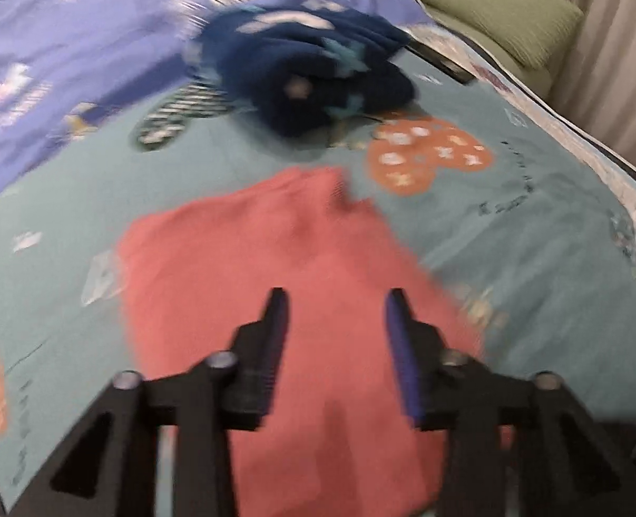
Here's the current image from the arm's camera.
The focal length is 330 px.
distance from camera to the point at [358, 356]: 20 cm
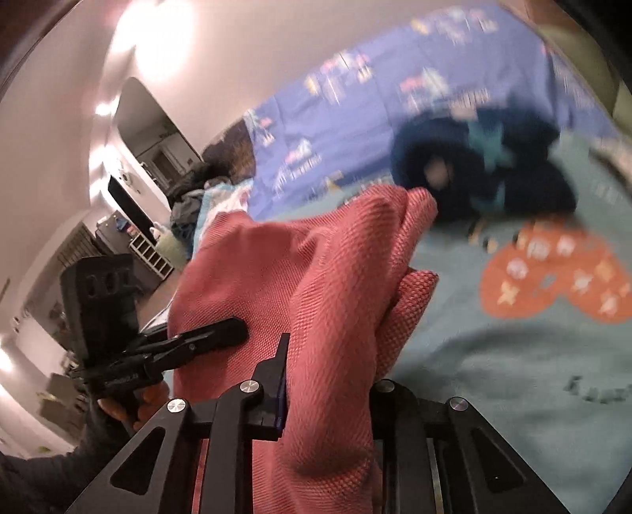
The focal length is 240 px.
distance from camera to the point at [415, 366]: 14 cm
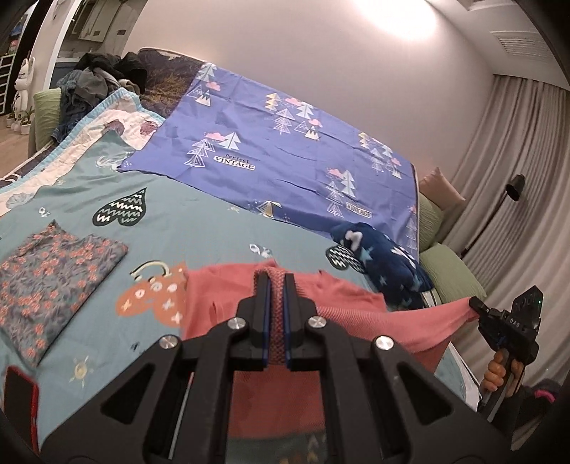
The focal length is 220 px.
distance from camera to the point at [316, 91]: 108 cm
